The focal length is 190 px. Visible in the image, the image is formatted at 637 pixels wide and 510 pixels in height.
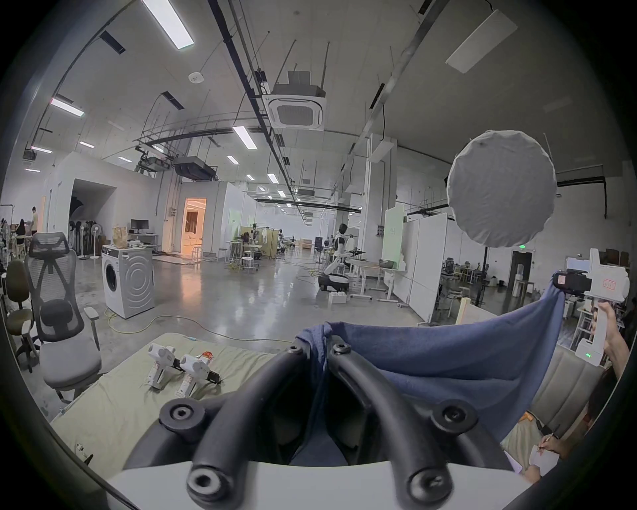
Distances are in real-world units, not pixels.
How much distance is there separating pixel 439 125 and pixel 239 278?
7.133 meters

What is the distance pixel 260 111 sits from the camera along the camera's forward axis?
3397 mm

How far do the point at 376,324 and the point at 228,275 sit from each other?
3.844 metres

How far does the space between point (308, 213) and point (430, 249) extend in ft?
17.682

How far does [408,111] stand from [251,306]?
6.145 m

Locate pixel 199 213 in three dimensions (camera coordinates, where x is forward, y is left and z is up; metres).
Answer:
(6.386, 4.728, 1.651)

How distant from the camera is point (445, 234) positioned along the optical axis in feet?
7.785

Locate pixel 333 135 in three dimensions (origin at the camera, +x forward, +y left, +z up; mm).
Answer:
(5975, -537, 4355)

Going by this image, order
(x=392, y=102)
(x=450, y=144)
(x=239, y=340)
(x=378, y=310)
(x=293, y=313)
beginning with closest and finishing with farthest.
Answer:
1. (x=239, y=340)
2. (x=293, y=313)
3. (x=378, y=310)
4. (x=392, y=102)
5. (x=450, y=144)

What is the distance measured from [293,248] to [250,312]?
4749 mm

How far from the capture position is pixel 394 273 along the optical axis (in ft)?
14.391

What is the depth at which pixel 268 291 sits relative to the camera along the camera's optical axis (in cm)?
384.1

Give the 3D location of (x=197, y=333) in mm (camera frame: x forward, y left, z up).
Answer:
(1739, 1378, -891)

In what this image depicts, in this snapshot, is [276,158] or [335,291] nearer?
[335,291]

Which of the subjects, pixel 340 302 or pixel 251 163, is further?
pixel 251 163

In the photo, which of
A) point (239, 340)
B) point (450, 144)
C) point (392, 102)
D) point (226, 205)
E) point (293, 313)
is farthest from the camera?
point (226, 205)

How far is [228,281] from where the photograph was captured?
409.5 cm

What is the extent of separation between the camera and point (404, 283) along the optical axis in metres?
3.744

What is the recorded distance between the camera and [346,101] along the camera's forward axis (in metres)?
4.148

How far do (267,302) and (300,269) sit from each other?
3.363m

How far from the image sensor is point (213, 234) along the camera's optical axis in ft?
20.780

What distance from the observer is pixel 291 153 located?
730.8cm

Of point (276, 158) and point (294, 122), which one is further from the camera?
point (276, 158)
